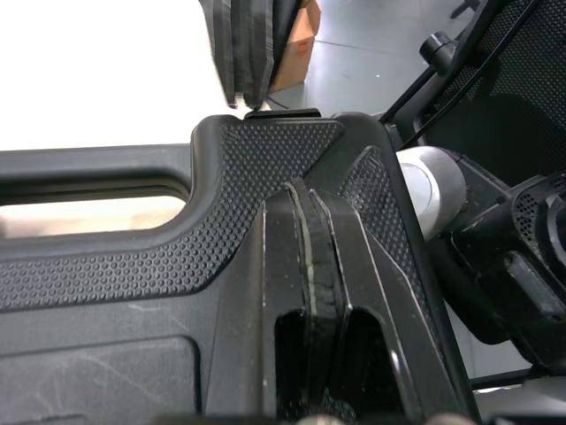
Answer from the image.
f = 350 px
the spot at pixel (317, 247) distance from lens (meters) = 0.067
the spot at pixel (231, 334)/the spot at pixel (303, 149) farther from lens = spot at pixel (303, 149)
more distant: the spot at pixel (327, 329) or the spot at pixel (202, 215) = spot at pixel (202, 215)
distance from the spot at pixel (202, 215) to the spot at pixel (327, 329) (meters) = 0.048
